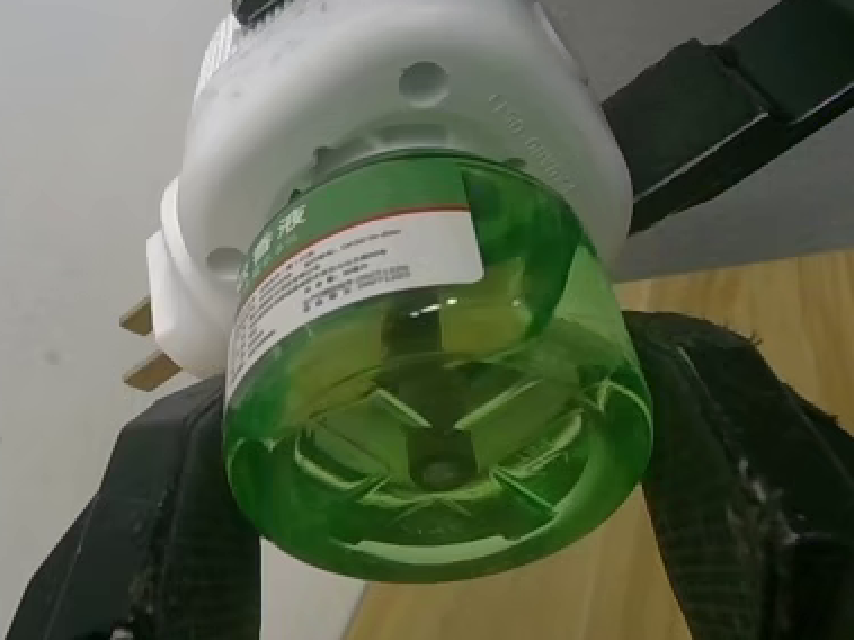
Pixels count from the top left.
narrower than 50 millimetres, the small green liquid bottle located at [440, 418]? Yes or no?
Yes.
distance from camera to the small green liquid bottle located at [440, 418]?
It's 80 millimetres away.
